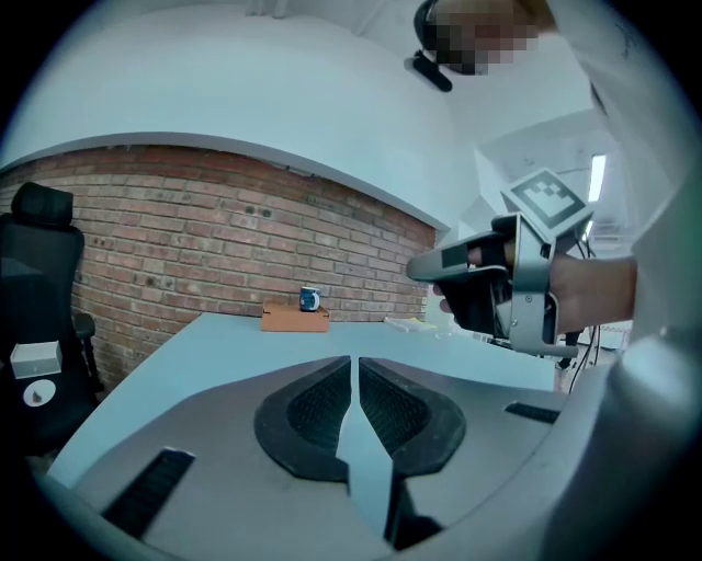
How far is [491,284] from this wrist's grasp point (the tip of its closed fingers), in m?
0.132

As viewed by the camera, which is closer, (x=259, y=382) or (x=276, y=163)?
(x=259, y=382)

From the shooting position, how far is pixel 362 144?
65.0cm

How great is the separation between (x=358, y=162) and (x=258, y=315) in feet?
2.580

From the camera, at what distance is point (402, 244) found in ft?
3.151

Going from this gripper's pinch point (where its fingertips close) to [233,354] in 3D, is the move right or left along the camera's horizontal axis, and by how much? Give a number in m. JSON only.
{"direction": "left", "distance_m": 0.290}

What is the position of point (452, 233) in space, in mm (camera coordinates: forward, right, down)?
(980, 652, -299)

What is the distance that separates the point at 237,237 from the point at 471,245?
734mm

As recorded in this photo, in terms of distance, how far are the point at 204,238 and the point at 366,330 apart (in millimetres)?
782

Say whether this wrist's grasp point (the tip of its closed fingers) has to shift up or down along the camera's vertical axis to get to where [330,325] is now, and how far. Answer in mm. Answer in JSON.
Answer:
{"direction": "down", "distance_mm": 151}

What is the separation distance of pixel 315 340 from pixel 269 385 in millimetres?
484

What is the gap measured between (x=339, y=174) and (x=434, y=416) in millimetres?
783

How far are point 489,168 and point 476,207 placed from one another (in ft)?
1.586

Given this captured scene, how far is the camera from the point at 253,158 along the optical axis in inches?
22.27

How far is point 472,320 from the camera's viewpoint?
152mm

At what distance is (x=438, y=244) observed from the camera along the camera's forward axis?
1073 mm

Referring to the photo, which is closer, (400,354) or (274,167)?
(400,354)

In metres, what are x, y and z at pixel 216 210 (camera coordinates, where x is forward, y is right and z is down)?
(0.525, -0.547, -0.274)

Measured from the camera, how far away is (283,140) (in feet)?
1.634

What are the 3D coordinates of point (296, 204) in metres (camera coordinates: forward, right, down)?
(0.674, -0.250, -0.331)

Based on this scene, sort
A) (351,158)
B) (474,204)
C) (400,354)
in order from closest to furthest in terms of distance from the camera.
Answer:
(400,354) → (351,158) → (474,204)

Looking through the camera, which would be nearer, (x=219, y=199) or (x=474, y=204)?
(x=219, y=199)

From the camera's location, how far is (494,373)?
364 mm

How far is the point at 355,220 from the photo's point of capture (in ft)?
2.664

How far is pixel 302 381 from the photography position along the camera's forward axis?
0.069 meters

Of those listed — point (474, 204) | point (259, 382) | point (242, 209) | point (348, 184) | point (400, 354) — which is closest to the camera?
point (259, 382)

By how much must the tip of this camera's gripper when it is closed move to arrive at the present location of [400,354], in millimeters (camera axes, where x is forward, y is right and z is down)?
(382, 144, 188)
